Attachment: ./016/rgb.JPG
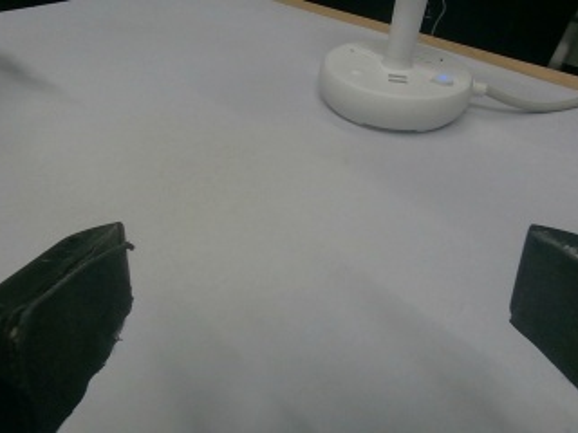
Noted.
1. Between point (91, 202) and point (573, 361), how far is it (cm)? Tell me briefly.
Somewhere around 22.1 centimetres.
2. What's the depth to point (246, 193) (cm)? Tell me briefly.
23.1 centimetres, roughly.
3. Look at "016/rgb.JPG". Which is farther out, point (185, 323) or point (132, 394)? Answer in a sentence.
That's point (185, 323).
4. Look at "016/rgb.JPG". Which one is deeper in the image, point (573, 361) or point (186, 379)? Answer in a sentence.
Point (186, 379) sits farther back.
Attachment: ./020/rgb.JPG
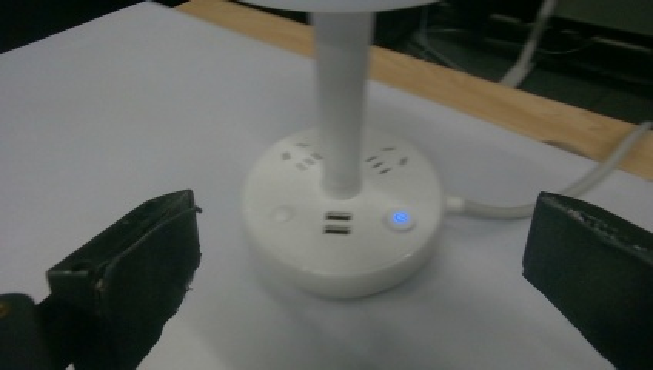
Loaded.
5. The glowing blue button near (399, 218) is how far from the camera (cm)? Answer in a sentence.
It's about 17.8 centimetres away.
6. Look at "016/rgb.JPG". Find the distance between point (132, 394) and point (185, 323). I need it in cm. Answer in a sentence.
I get 3.3 centimetres.
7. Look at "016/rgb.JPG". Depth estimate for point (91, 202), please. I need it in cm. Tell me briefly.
Estimated at 21.8 centimetres.
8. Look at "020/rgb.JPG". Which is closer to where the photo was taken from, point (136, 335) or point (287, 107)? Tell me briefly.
Should be point (136, 335).
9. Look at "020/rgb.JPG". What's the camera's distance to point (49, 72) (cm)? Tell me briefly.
Close to 35.3 centimetres.
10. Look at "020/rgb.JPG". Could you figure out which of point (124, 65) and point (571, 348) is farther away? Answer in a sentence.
That would be point (124, 65).
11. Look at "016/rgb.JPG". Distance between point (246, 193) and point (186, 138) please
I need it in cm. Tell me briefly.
Somewhere around 7.4 centimetres.
